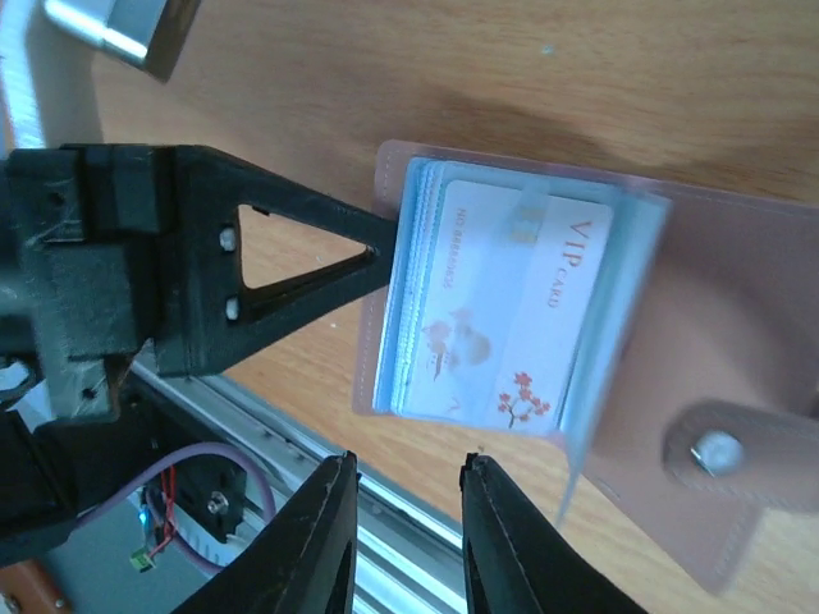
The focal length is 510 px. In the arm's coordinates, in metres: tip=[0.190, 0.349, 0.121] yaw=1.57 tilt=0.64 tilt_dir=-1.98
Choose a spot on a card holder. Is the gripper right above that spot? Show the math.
Card holder: at (721, 338)
Spot straight below the gripper: (570, 351)
Error right in the picture ≈ 0.044 m
Error up in the picture ≈ 0.009 m
Picture right, in the arm's axes = (cos(yaw), sin(yaw)) = (cos(1.57), sin(1.57)) = (0.001, 1.000)
Picture up, in the arm's axes = (-sin(yaw), cos(yaw)) = (-1.000, 0.001)
Move = error right * picture right + error up * picture up = 0.044 * (0.001, 1.000) + 0.009 * (-1.000, 0.001) = (-0.009, 0.044) m
New position = tip + move = (0.190, 0.349) + (-0.009, 0.044) = (0.181, 0.393) m
Length of the move = sqrt((-0.009)^2 + 0.044^2) = 0.045 m
Lined up (within 0.02 m)? 0.045 >= 0.02, so no
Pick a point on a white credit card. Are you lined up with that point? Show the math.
White credit card: at (516, 252)
Spot straight below the gripper: (570, 351)
Error right in the picture ≈ -0.016 m
Error up in the picture ≈ 0.034 m
Picture right, in the arm's axes = (cos(yaw), sin(yaw)) = (cos(1.57), sin(1.57)) = (0.001, 1.000)
Picture up, in the arm's axes = (-sin(yaw), cos(yaw)) = (-1.000, 0.001)
Move = error right * picture right + error up * picture up = -0.016 * (0.001, 1.000) + 0.034 * (-1.000, 0.001) = (-0.034, -0.016) m
New position = tip + move = (0.190, 0.349) + (-0.034, -0.016) = (0.156, 0.333) m
Length of the move = sqrt((-0.034)^2 + (-0.016)^2) = 0.038 m
Lined up (within 0.02 m)? 0.038 >= 0.02, so no
